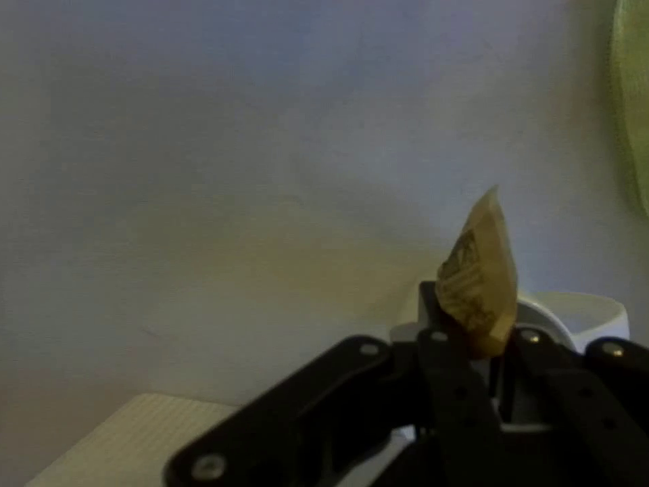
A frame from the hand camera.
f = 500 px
Depth-wise, which is further back, point (513, 218) or point (554, 344)? Use a full sentence.
Given point (513, 218) and point (554, 344), the farther one from the lens is point (513, 218).

Give me the difference in range between point (43, 194) and point (299, 421), the first being farther. Roughly is fine. Use a full sentence.
Point (43, 194) sits deeper in the scene than point (299, 421), by 24 centimetres.

More than 40 centimetres between the camera and point (237, 50)? Reply YES or NO.
NO

From the camera's point of view, is point (513, 154) or point (129, 161) farther away? Use a full sentence.
Depth comparison of point (129, 161) and point (513, 154): the farther is point (129, 161).

In three-dimensional space, how far apart are point (299, 421) and point (513, 154)? Roughly is fine. Use a full sentence.
In the real scene, point (299, 421) and point (513, 154) are separated by 23 centimetres, point to point.

how far between point (129, 161) and point (43, 194)
Roughly is fine. Use a full sentence.
From point (129, 161) to point (43, 194) it is 6 centimetres.

